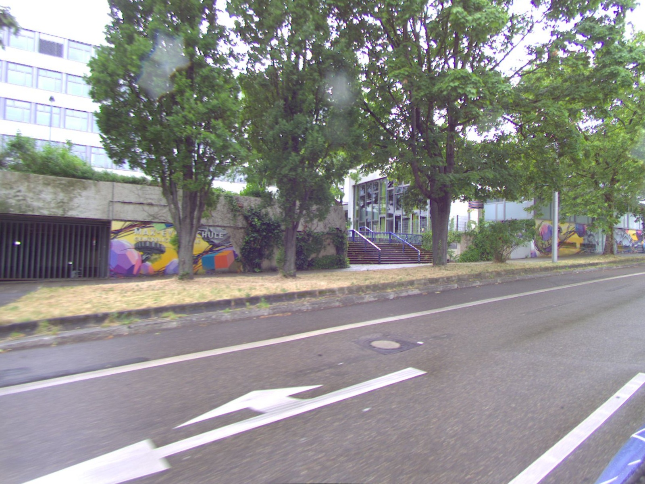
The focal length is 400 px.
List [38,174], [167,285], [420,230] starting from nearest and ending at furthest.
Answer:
[167,285] < [38,174] < [420,230]

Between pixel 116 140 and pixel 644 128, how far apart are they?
25.2m

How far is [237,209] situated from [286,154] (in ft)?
29.4

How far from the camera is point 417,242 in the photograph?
32.3m

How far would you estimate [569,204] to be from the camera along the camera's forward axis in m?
25.0

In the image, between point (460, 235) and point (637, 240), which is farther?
point (637, 240)

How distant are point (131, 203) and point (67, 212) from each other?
7.74ft

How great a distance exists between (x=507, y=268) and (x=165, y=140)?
43.7 ft

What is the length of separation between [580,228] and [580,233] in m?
0.43

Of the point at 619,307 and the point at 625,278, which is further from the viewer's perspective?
the point at 625,278

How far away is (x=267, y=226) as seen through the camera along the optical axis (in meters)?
20.1

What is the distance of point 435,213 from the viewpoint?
58.8 feet

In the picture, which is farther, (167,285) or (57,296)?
(167,285)

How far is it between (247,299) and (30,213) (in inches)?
460

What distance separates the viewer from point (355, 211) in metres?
51.4

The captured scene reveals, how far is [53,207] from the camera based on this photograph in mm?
15550

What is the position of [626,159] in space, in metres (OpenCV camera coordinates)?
(17.27, -4.52, 22.60)

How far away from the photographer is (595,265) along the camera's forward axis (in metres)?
20.6

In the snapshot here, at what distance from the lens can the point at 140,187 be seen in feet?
57.0

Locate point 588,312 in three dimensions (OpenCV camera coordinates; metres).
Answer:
(5.69, 1.45, 8.56)

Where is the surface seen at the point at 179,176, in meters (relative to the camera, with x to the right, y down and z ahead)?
(-3.95, -1.73, 11.07)

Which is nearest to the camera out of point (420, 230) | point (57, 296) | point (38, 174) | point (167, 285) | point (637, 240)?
point (57, 296)

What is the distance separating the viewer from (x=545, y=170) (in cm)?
1778
